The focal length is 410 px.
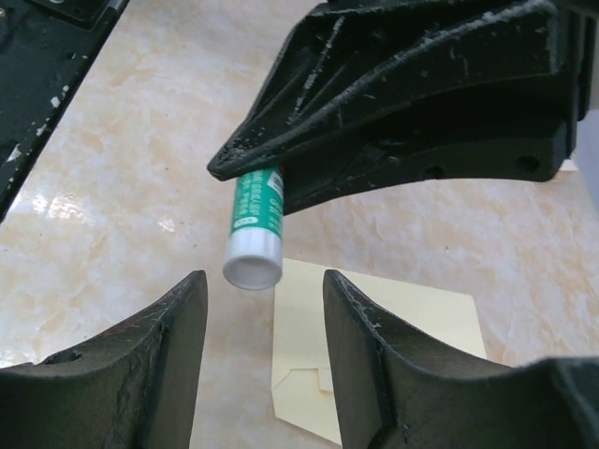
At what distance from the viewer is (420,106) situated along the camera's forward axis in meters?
0.167

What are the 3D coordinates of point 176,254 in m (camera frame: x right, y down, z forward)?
(-0.097, 0.024, 0.312)

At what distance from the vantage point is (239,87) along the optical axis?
1.417ft

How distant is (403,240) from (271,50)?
276mm

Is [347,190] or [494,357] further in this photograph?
[494,357]

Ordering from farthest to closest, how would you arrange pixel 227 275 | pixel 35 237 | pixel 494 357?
pixel 494 357 → pixel 35 237 → pixel 227 275

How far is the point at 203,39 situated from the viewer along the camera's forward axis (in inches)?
17.53

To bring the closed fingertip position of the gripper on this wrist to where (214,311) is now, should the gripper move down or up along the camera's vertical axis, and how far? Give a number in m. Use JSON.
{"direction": "down", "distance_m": 0.045}

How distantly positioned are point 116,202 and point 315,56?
0.213 m

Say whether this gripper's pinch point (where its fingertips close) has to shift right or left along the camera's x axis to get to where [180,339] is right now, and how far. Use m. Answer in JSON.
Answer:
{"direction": "left", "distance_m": 0.017}

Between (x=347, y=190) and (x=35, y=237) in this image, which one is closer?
(x=347, y=190)

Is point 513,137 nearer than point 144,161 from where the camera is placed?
Yes

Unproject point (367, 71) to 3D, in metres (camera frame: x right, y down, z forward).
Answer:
(0.025, -0.058, 0.154)

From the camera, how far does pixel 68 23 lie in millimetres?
372

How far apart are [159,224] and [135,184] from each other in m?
0.040

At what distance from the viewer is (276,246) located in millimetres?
135

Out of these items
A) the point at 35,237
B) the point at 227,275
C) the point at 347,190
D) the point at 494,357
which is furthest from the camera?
the point at 494,357

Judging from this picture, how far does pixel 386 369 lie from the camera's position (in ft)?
0.242

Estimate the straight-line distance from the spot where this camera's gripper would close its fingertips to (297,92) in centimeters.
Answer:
7.8

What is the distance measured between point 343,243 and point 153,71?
25.2cm

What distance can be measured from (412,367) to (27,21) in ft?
1.448

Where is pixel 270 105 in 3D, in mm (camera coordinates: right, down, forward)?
(-12, -49, 167)

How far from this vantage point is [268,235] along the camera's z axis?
13.4 centimetres

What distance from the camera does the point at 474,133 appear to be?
0.150 m

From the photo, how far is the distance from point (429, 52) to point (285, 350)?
24.5cm

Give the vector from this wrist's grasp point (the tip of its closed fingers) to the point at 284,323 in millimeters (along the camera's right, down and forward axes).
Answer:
(1, 58, 175)

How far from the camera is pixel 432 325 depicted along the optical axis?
389 millimetres
